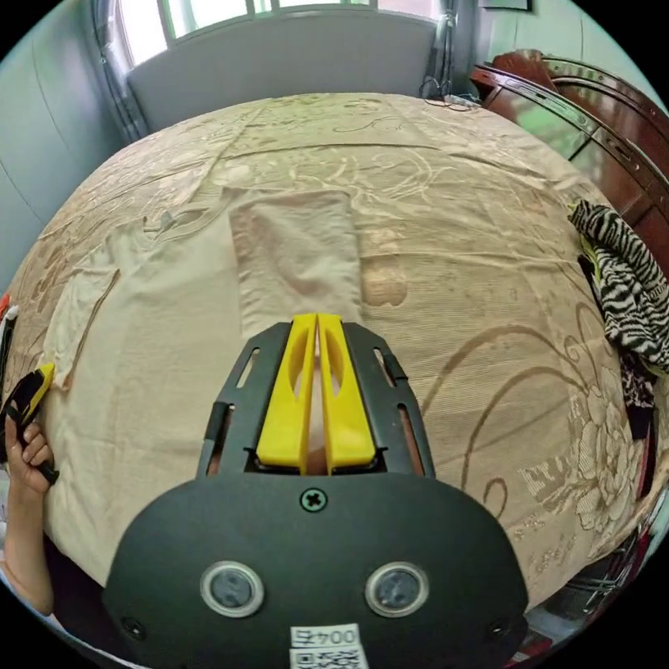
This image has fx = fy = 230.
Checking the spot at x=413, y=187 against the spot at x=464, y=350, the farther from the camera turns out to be the spot at x=413, y=187.
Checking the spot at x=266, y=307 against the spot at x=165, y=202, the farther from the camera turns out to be the spot at x=165, y=202.
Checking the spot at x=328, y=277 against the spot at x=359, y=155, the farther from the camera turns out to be the spot at x=359, y=155.
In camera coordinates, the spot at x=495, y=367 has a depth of 0.231 meters.
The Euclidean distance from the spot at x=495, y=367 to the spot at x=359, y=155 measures 0.501 meters.
